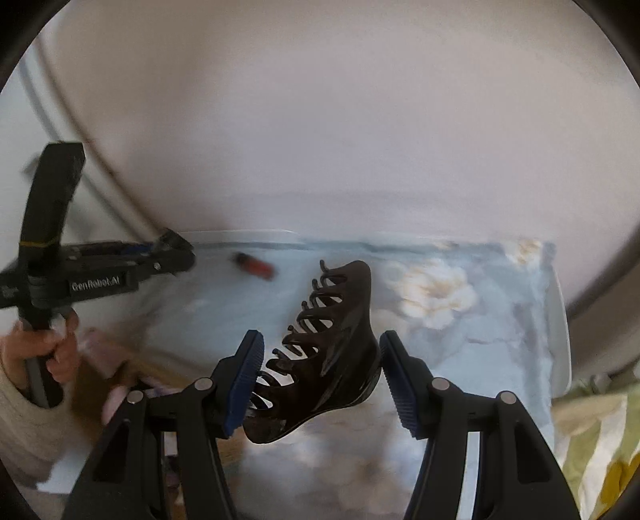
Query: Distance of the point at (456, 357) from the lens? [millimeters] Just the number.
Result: 243
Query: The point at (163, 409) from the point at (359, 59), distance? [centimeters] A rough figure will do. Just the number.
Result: 27
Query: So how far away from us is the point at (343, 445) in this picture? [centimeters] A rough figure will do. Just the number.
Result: 22
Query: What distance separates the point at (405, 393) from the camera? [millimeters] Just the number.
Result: 77
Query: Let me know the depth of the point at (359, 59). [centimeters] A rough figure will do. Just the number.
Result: 16
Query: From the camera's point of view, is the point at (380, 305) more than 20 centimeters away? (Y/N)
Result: Y.
